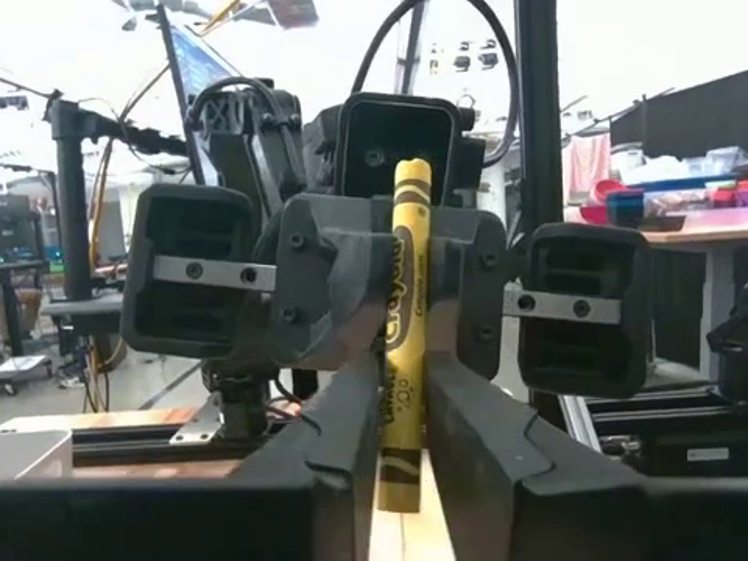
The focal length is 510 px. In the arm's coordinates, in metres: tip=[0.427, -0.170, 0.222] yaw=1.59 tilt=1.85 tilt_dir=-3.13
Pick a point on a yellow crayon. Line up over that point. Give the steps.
Yellow crayon: at (401, 334)
Going straight down, the gripper lands at: (401, 373)
Error right in the picture ≈ 0.000 m
Error up in the picture ≈ -0.008 m (measured in the arm's xy plane; from this camera angle, the point appears above the landing spot)
Picture right, in the arm's axes = (cos(yaw), sin(yaw)) = (cos(1.59), sin(1.59)) = (-0.019, 1.000)
Picture up, in the arm's axes = (-sin(yaw), cos(yaw)) = (-1.000, -0.019)
Move = error right × picture right + error up × picture up = 0.000 × (-0.019, 1.000) + (-0.008) × (-1.000, -0.019) = (0.008, 0.000) m
Target = tip + move = (0.427, -0.170) + (0.008, 0.000) = (0.435, -0.170) m
Length of the move = √(0.008² + 0.000²) = 0.008 m
Already lined up (within 0.02 m)? 0.008 < 0.02, so yes
